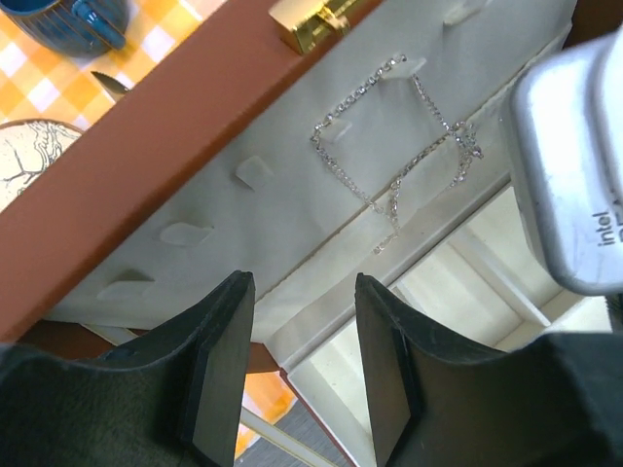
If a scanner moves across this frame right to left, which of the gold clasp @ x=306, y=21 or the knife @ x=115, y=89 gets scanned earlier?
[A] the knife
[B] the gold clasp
B
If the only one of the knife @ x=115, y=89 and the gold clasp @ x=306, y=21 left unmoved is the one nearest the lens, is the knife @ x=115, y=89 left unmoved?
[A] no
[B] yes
A
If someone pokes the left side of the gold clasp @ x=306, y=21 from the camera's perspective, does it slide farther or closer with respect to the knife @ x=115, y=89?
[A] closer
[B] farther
B
